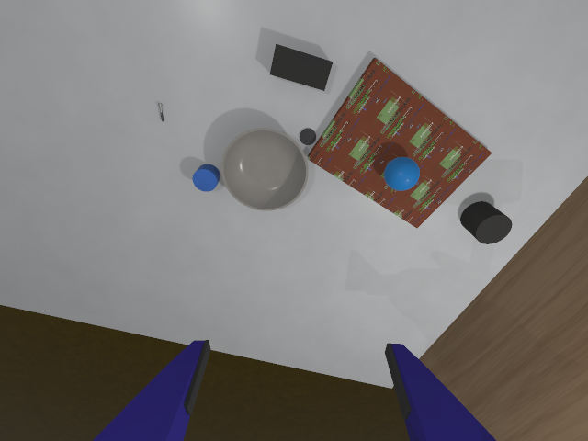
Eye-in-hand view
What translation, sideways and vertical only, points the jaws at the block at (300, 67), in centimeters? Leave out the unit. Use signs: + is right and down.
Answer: [0.1, -9.2]
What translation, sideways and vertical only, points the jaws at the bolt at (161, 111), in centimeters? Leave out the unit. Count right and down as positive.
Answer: [-17.0, -4.3]
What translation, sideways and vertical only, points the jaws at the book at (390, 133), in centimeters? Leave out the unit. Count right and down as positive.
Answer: [11.5, -1.8]
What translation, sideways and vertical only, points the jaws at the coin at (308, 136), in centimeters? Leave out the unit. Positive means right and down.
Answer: [1.1, -1.2]
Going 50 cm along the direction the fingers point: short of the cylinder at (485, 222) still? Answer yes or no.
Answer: No
